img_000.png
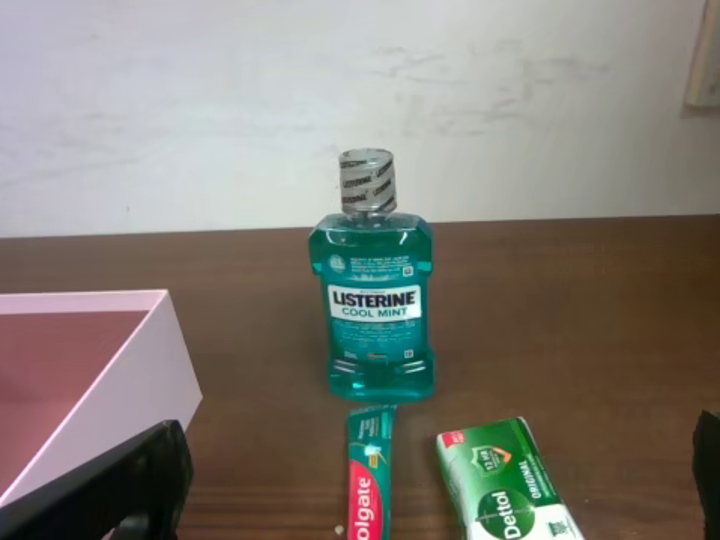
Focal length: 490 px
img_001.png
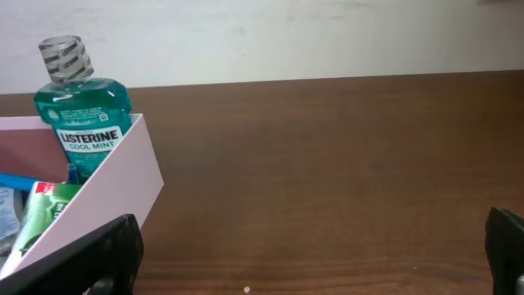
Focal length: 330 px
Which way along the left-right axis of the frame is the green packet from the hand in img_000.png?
right
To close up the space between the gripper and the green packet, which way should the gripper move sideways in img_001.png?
left
